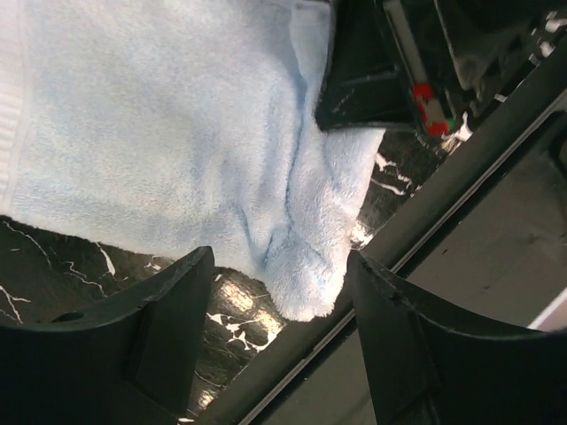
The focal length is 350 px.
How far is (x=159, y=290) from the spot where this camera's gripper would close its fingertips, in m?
0.064

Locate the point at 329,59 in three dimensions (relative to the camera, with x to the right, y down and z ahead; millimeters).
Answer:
(22, -76, 167)

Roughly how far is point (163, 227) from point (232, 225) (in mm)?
45

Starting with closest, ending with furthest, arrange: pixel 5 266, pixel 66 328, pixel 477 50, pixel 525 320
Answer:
1. pixel 66 328
2. pixel 477 50
3. pixel 5 266
4. pixel 525 320

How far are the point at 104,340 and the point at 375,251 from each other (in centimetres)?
22.1

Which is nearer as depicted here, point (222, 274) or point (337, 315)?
point (222, 274)

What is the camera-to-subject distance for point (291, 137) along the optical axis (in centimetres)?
21.4

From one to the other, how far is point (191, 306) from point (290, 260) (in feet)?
0.323

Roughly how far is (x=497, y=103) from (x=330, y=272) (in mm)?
180

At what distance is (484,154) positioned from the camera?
10.14 inches

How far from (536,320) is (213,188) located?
291 millimetres

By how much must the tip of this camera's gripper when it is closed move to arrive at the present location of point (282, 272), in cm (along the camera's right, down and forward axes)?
(0.0, 1.5, 6.3)

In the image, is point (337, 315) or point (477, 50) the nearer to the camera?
point (477, 50)

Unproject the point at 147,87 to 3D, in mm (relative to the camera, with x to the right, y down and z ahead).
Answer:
(-82, -77, 206)

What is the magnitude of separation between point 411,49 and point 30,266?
246mm

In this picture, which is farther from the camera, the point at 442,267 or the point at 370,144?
the point at 442,267

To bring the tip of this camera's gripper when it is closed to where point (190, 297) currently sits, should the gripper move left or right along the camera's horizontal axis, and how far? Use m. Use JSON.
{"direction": "left", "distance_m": 0.030}

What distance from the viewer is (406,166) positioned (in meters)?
0.248

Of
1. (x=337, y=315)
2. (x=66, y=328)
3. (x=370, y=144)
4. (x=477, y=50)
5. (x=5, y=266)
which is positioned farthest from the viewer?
(x=337, y=315)

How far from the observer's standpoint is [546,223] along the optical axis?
0.275m

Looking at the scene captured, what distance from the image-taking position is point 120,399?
71mm

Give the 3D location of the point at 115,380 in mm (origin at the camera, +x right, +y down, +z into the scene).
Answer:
(-33, 32, 67)

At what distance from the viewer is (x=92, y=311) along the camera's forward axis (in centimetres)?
8.1

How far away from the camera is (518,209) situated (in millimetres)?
269

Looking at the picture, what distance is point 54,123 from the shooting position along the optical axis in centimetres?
20.2

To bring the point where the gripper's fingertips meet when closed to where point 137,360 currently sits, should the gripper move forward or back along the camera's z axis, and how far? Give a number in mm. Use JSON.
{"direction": "back", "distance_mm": 73}

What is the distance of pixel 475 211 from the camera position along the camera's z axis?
264mm
